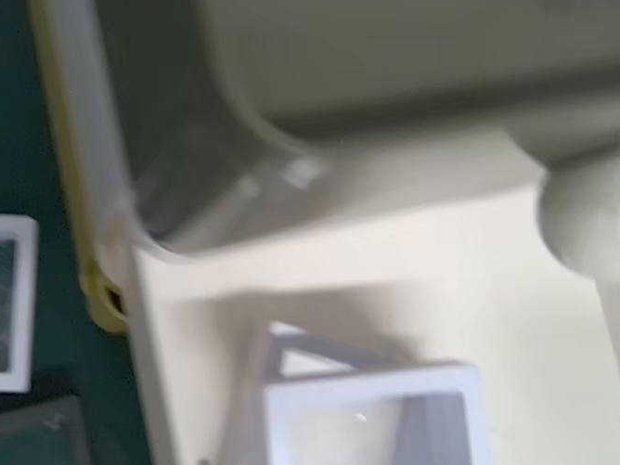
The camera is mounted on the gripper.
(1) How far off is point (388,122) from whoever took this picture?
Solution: 9.2 centimeters.
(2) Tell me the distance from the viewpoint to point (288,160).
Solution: 8.6 centimeters.
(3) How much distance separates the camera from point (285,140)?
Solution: 8.5 centimeters.
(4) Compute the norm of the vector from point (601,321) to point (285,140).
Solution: 21.7 centimeters.
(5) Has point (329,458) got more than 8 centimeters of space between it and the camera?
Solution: Yes.
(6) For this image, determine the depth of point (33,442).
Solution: 24.2 centimeters.
